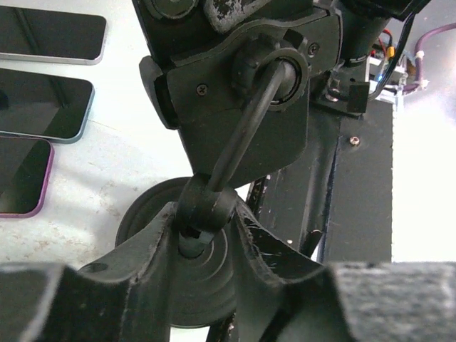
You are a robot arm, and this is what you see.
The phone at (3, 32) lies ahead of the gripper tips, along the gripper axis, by 235 mm.
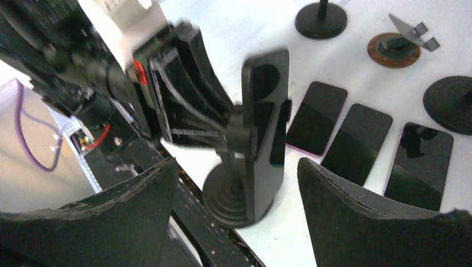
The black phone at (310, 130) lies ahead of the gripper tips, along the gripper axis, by 187 mm.
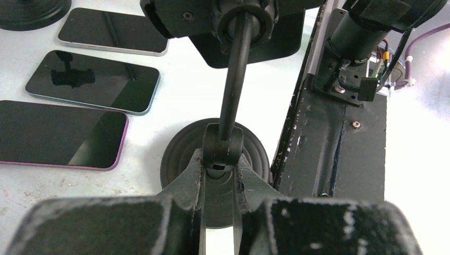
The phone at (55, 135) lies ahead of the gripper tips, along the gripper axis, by 69 mm.
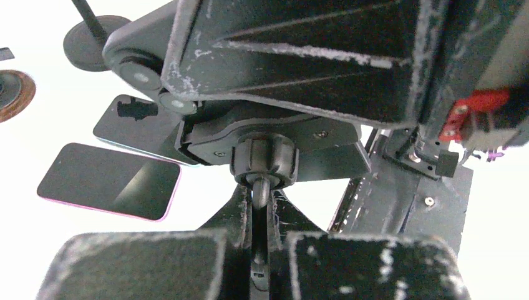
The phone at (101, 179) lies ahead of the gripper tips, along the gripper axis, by 85 mm.
